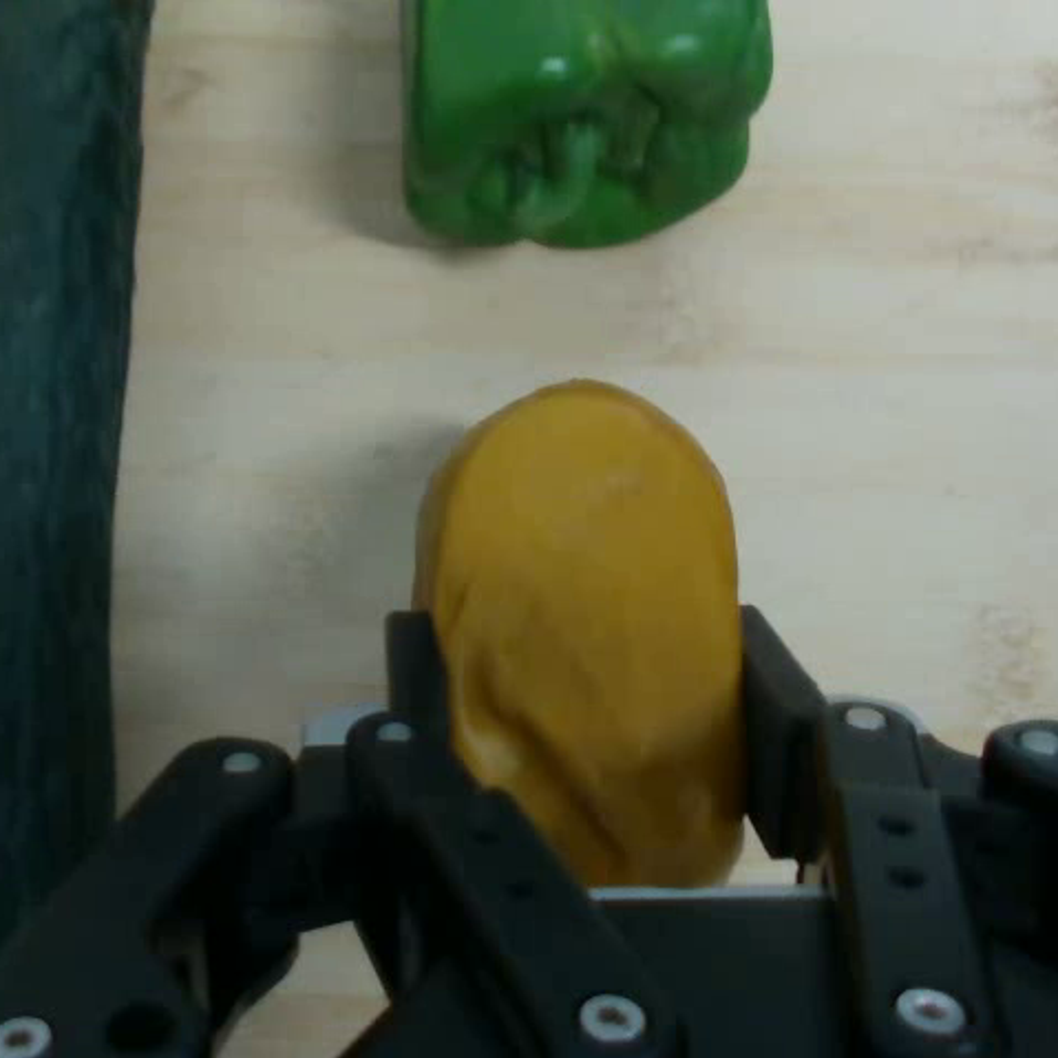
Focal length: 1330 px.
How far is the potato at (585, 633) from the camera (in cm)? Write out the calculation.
True size ≈ 3.9 cm
Edges: (439, 636), (741, 630)
Apparent size = √((741 - 439)² + (636 - 630)²) = 302 px
Distance from the camera = focal length × true size / apparent size = 1330 × 3.9 / 302 = 17.2 cm
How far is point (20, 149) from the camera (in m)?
0.238
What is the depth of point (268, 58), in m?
0.280
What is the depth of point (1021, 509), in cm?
26.5
